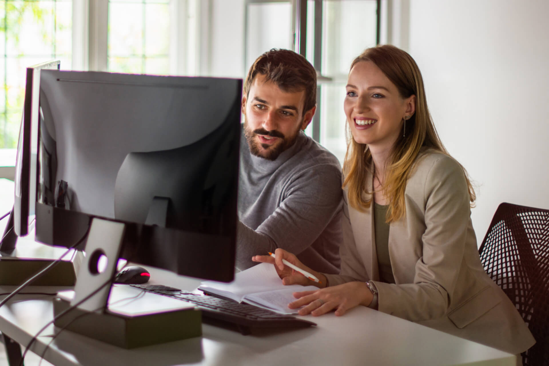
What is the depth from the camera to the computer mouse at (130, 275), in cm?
212.4
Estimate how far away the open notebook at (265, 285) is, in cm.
207.3
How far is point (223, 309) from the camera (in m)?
1.934
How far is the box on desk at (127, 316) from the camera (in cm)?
186.8
